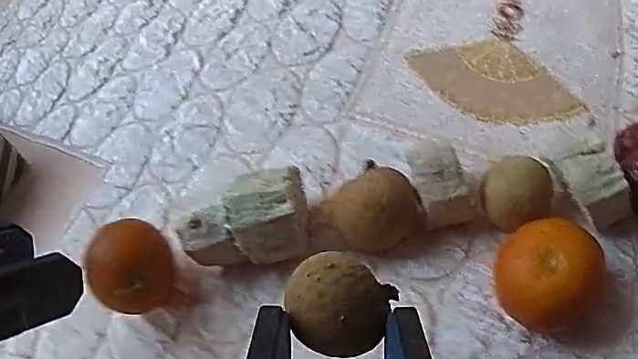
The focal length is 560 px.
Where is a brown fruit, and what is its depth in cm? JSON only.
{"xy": [336, 304], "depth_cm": 12.1}
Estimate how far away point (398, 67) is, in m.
0.23
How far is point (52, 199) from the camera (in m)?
0.24
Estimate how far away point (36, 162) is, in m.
0.25
